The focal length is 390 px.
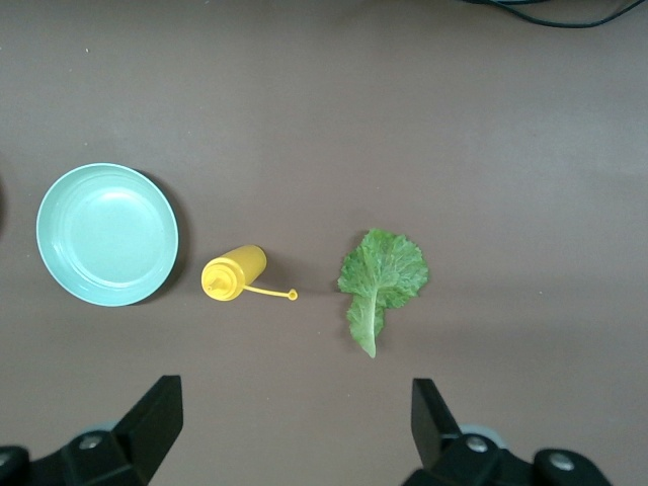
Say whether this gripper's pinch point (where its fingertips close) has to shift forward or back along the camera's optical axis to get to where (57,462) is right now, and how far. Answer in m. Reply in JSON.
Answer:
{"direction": "back", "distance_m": 0.063}

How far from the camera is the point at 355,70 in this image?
0.53 m

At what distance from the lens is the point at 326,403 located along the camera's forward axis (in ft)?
1.92

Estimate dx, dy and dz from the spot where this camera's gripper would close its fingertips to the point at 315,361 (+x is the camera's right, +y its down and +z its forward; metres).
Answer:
(-0.006, 0.113, 0.415)

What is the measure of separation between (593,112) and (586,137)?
0.03 meters

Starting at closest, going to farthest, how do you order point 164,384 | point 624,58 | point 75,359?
point 164,384
point 624,58
point 75,359

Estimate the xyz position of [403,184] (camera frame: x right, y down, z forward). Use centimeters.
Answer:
(10.7, -8.4, 54.5)

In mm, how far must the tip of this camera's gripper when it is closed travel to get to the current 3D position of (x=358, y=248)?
390

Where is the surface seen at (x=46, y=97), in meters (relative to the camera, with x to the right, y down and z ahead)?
(-0.392, -0.205, 0.541)

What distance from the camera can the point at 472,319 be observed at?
0.56 meters

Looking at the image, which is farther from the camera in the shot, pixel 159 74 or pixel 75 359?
pixel 75 359

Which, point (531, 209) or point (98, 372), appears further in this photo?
point (98, 372)

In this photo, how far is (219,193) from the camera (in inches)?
21.72

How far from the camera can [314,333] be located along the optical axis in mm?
574

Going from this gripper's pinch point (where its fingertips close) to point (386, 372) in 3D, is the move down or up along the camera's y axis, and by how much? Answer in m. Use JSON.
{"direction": "down", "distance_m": 0.128}

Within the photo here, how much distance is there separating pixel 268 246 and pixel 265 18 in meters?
0.31

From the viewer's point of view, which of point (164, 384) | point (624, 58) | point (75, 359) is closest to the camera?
point (164, 384)

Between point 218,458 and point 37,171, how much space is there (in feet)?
1.64

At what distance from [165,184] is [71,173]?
121 millimetres

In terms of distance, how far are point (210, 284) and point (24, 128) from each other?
0.39 meters

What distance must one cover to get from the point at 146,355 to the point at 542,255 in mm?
596

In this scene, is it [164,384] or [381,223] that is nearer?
[164,384]

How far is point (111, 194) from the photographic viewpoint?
1.794ft

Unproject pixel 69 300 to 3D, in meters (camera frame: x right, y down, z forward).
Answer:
(-0.382, 0.082, 0.576)

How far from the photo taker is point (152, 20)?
526 mm

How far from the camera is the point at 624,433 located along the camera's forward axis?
581 mm

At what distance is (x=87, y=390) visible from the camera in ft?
1.95
